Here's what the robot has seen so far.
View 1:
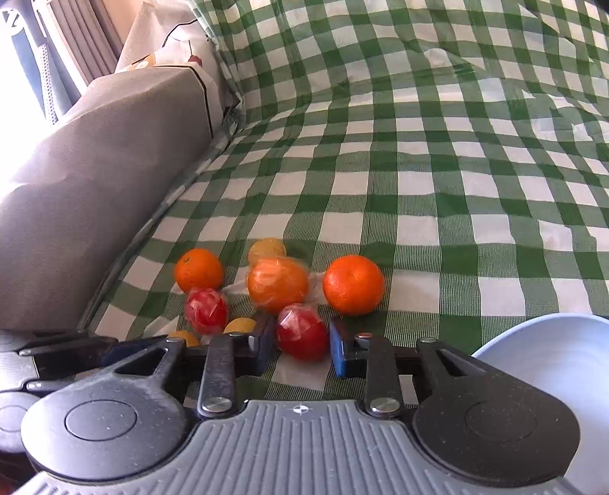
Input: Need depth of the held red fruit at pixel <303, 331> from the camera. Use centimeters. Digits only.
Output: 13.0
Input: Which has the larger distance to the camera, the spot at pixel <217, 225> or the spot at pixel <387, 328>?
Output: spot at pixel <217, 225>
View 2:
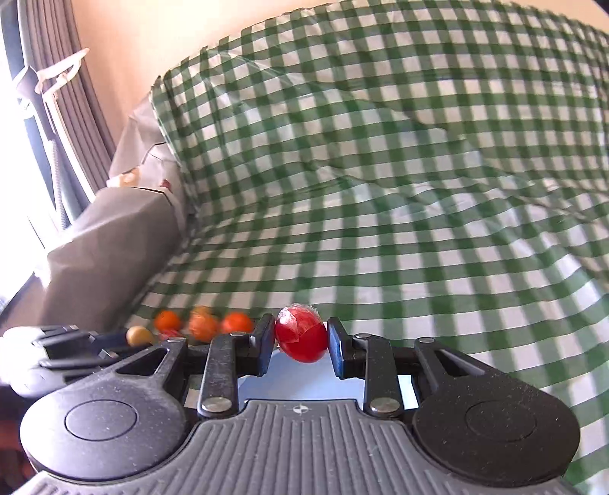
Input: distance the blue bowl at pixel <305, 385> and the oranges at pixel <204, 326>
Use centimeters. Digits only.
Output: 15.2
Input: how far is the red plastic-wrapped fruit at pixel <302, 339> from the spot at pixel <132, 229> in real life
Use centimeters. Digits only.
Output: 44.8
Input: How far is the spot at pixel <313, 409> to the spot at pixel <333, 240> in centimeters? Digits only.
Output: 41.9
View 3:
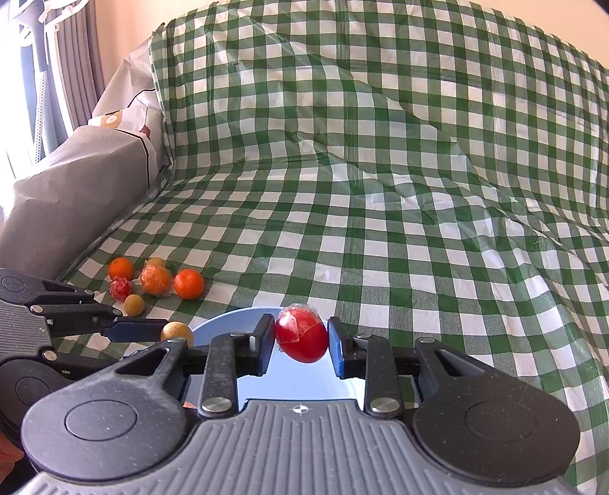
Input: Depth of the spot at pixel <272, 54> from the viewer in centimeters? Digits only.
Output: 48.0
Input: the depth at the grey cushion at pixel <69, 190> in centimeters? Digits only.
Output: 32.6
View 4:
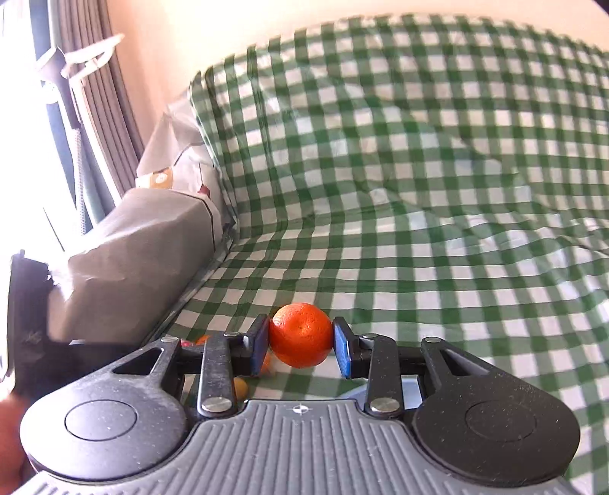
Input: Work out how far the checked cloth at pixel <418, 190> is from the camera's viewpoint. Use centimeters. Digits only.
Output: 49.1
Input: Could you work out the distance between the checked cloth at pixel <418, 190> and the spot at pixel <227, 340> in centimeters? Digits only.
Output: 49.0
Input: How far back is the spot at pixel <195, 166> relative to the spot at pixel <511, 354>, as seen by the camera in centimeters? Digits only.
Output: 32.5
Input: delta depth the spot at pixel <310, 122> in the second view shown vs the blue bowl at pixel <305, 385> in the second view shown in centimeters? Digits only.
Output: 26.7
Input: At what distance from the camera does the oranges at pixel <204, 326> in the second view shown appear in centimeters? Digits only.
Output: 34.2
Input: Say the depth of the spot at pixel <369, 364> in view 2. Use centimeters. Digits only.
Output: 7.7
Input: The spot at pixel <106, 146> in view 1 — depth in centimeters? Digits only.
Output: 21.7
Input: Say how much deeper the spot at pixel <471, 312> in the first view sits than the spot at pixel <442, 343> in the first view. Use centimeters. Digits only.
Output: 6.7
